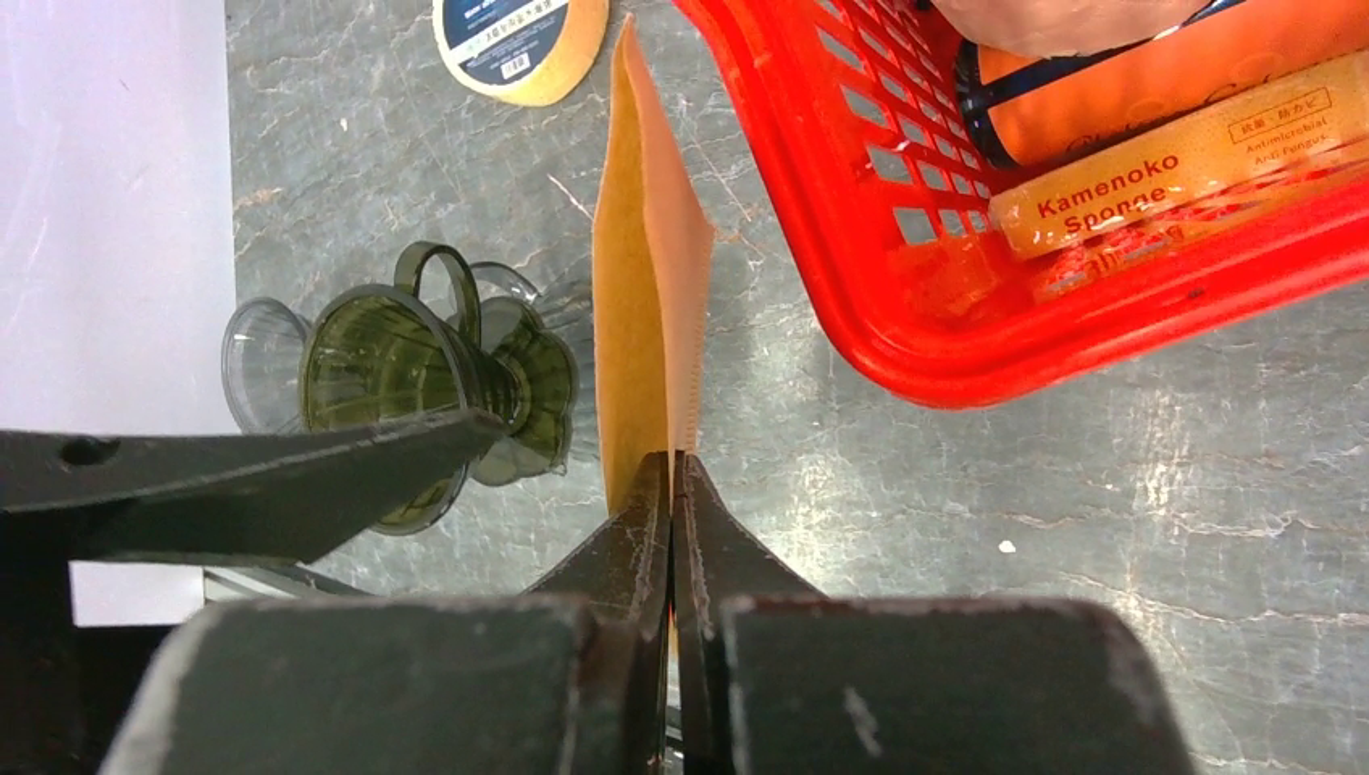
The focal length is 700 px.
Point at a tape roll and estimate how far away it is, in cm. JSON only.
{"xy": [515, 44], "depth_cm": 39.8}
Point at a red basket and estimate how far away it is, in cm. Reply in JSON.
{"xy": [882, 181], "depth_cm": 15.3}
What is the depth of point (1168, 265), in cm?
10.4
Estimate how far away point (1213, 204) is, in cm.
22.9
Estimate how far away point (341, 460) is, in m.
0.15
